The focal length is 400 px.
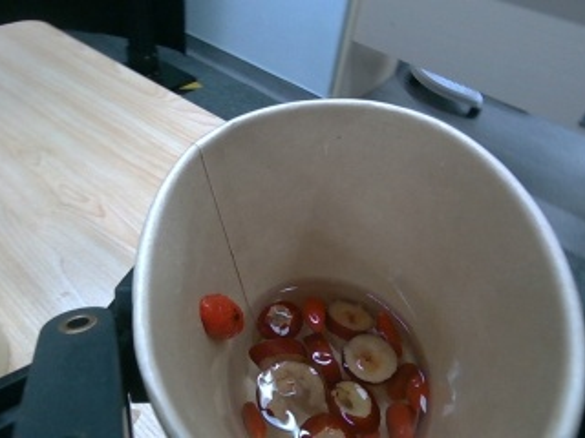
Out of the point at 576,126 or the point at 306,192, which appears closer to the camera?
the point at 306,192

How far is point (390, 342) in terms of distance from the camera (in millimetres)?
132

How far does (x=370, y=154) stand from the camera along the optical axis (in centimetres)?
10.3

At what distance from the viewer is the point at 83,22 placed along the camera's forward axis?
5.164 ft

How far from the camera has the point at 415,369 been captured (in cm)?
12.2

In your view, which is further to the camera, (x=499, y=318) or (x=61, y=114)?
(x=61, y=114)

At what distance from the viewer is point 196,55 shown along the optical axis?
1863 millimetres

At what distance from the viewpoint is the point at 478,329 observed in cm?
8.9

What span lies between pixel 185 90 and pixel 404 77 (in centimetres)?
106.9

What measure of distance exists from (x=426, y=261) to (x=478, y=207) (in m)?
0.028

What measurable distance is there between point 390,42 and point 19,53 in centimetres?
114.1

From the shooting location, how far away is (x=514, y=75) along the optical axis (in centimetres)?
116.4

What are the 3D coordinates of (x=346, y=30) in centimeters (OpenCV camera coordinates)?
(18.9, -66.5, 139.1)

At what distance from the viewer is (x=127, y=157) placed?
0.399 m

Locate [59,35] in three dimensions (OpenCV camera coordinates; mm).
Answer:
(-336, -265, 567)

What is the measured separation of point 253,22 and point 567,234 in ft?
4.584

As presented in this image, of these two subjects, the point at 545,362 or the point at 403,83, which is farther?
the point at 403,83
